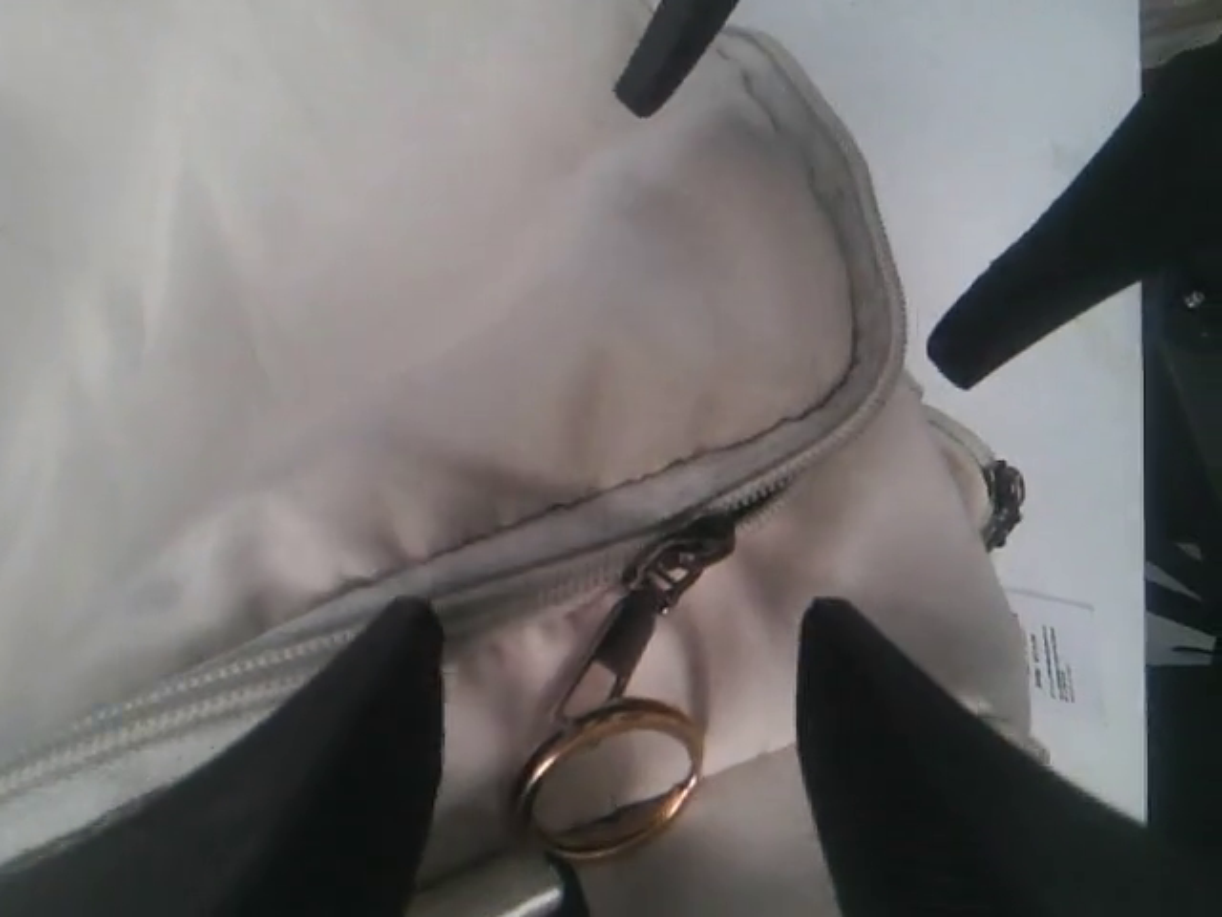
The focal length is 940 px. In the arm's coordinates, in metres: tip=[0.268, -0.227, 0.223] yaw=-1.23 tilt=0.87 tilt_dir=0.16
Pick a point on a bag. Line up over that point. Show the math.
Bag: pixel (392, 319)
Spot straight below the gripper: (575, 714)
Error right in the image ≈ -0.040 m
Error up in the image ≈ 0.119 m
Image right, in the arm's axes = (cos(yaw), sin(yaw)) = (cos(-1.23), sin(-1.23)) = (0.334, -0.942)
Image up, in the arm's axes = (-sin(yaw), cos(yaw)) = (0.942, 0.334)
Move = error right · image right + error up · image up = -0.040 · (0.334, -0.942) + 0.119 · (0.942, 0.334) = (0.099, 0.077) m
Goal = tip + move = (0.268, -0.227) + (0.099, 0.077) = (0.367, -0.150) m
Distance to move = √(0.099² + 0.077²) = 0.125 m
Lined up already (within 0.02 m)? 0.125 ≥ 0.02, so no
